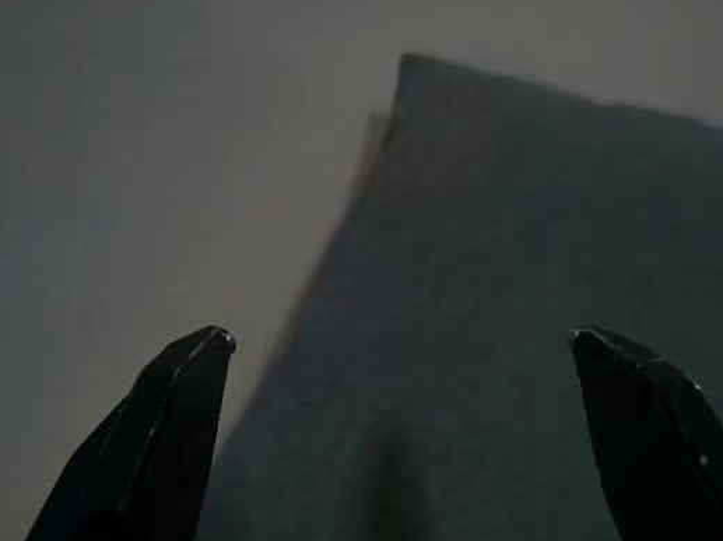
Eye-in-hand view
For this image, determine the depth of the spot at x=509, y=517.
Roughly 19.5 centimetres.
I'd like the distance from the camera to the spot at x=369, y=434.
Roughly 21.8 centimetres.
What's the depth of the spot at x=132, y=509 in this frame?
It's 6.6 centimetres away.
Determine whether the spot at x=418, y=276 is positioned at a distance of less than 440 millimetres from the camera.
yep
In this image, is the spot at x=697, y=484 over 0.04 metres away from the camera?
yep
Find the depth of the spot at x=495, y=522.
Around 19.4 centimetres.
